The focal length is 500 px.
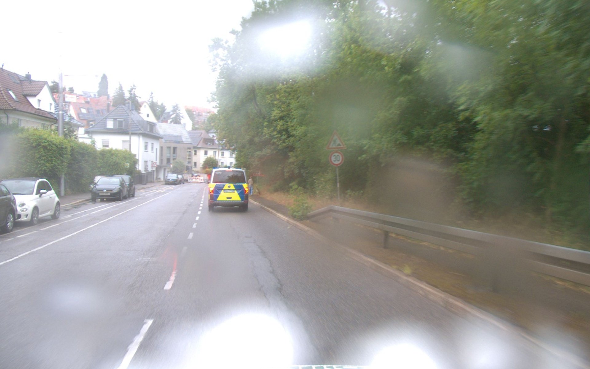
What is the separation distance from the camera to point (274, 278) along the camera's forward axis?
25.2 ft

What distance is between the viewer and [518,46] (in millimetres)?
8043

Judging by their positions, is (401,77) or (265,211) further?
(265,211)

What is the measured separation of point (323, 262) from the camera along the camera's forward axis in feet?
30.4

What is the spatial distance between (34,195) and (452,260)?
1417 cm

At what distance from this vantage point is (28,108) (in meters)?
53.4

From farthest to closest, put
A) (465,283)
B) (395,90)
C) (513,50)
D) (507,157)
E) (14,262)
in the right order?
(395,90)
(507,157)
(14,262)
(513,50)
(465,283)

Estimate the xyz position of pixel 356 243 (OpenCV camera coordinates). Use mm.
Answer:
(1257, 1288, 10911)

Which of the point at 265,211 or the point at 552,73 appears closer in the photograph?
the point at 552,73

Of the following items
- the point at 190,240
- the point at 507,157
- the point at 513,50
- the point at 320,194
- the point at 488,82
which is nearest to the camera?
the point at 513,50

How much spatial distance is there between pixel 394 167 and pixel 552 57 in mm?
9170

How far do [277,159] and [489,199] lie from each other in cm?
2482

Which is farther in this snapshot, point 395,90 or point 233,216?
point 233,216

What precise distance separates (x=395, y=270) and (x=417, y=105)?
7.53 meters

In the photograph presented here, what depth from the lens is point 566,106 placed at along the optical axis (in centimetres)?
1020

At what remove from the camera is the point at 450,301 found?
5.83m

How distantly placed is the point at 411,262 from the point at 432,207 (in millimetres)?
7426

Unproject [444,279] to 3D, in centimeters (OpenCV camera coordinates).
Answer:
(198, 128, 679)

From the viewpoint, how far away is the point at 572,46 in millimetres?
8399

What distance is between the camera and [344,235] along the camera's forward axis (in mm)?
12326

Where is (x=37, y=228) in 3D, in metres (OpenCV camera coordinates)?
(-8.46, 1.42, 15.97)

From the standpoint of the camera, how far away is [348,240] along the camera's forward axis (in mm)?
11220

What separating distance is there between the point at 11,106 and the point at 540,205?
5115 centimetres
